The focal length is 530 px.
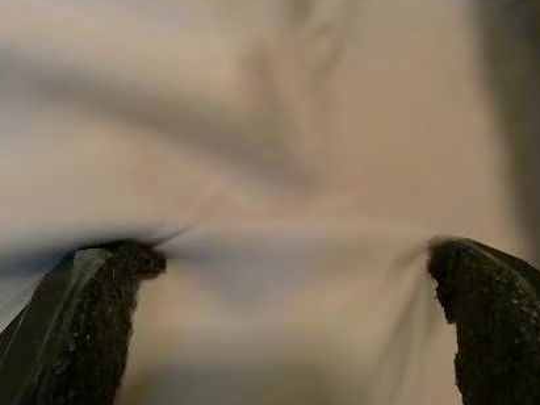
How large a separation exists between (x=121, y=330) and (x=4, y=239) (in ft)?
0.084

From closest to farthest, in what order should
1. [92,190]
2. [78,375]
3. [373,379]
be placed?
[78,375], [92,190], [373,379]

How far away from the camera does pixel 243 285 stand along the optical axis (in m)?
0.113

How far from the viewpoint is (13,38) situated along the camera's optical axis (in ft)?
0.336

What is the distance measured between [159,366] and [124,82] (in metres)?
0.059

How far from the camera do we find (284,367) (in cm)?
11.3

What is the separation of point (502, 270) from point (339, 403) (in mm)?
46

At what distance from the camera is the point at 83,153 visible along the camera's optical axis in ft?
0.331

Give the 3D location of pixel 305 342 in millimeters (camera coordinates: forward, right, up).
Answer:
(115, 7, -30)

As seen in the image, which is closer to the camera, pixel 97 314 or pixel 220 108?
pixel 97 314

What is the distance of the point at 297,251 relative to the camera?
4.62 inches

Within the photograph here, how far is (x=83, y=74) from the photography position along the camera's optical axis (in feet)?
0.347

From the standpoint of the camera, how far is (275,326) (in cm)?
11.4

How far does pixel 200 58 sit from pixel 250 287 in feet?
0.177

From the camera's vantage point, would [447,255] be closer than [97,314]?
No

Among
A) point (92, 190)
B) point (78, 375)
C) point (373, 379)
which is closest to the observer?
point (78, 375)

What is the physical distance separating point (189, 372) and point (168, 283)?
0.018 metres

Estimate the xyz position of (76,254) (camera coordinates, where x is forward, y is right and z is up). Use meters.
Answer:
(0.089, -0.033, -0.009)

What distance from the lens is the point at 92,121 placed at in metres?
0.104

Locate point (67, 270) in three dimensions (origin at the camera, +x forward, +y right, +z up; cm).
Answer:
(8.7, -3.4, -1.1)

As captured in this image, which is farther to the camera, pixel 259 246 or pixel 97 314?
pixel 259 246

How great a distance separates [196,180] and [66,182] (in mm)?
27

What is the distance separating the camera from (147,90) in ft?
0.363
